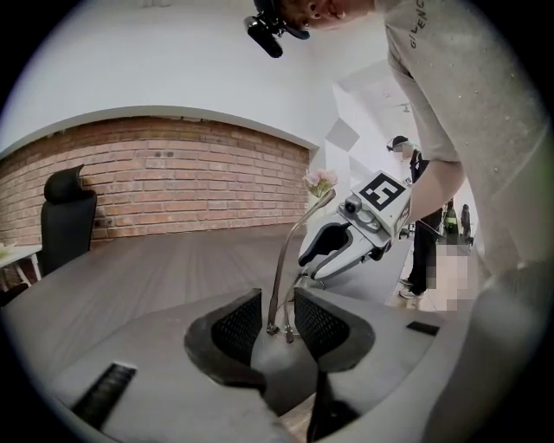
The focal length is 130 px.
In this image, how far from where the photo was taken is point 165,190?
58.4 centimetres

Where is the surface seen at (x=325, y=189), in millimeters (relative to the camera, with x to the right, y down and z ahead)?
(203, -141, 536)

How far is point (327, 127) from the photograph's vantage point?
3.066 ft

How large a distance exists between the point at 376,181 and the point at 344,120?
3.723 ft

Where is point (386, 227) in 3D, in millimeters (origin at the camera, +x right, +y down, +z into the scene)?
(149, 6, 149)

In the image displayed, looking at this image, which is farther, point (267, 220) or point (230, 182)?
point (267, 220)

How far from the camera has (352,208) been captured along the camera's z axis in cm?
19.1

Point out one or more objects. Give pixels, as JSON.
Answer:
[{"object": "black chair", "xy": [66, 216]}]

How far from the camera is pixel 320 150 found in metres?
1.039

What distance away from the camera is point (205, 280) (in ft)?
0.739

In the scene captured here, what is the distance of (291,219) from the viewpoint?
1105mm

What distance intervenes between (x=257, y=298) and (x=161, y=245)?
53.9cm

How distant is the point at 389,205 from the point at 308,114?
48.29 inches

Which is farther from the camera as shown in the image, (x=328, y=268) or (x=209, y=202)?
(x=209, y=202)

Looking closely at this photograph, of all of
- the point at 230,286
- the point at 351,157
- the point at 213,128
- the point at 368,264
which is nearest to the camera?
the point at 230,286

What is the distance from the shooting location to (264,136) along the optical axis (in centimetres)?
88.6

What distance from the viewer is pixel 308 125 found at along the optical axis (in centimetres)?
94.7

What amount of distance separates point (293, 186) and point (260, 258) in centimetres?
86.6
